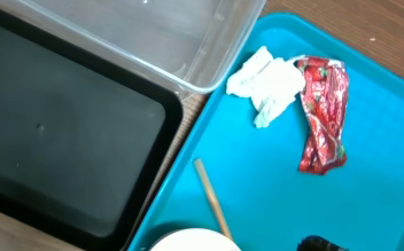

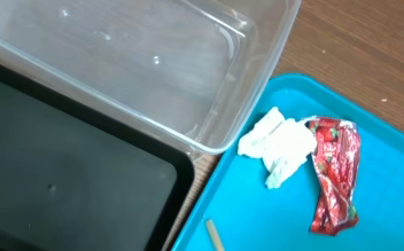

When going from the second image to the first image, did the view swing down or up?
down
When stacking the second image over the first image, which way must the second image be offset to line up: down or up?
up
